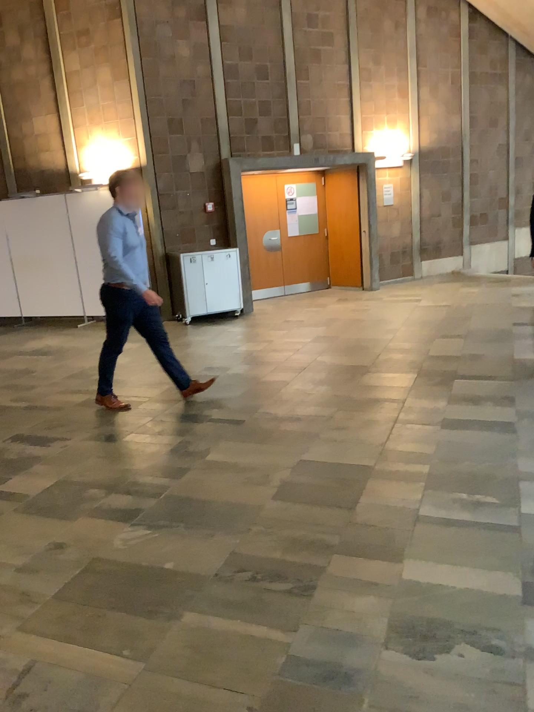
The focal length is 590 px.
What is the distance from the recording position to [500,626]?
6.86 feet

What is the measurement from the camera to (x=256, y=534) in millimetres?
2809

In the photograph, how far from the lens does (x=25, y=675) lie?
2.05 meters

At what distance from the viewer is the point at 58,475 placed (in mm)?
3623

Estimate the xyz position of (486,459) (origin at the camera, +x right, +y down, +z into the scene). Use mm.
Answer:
(1247, 599, 3379)

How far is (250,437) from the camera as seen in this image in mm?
3994

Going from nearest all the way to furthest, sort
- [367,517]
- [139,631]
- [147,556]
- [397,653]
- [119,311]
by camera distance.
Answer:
[397,653] < [139,631] < [147,556] < [367,517] < [119,311]

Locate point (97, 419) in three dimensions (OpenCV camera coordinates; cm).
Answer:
(-131, 51, 456)

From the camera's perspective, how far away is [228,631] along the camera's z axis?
2.17 metres

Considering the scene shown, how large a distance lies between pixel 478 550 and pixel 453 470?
0.78 m

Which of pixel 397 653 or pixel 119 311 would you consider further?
pixel 119 311

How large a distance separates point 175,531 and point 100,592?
511 millimetres

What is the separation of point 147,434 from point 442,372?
8.14 ft

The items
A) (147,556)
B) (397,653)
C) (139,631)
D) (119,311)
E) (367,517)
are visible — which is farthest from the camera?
(119,311)

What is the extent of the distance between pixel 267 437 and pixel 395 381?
141cm

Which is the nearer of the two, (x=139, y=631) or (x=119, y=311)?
(x=139, y=631)

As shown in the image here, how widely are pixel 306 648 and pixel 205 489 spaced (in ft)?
4.48

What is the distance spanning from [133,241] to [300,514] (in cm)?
249

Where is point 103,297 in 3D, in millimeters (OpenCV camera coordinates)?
(-1274, -434, 4566)

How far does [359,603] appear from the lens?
2254mm

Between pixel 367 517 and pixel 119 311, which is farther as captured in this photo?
pixel 119 311

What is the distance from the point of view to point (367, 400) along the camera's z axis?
4.48 metres

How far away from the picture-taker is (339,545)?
2662 millimetres
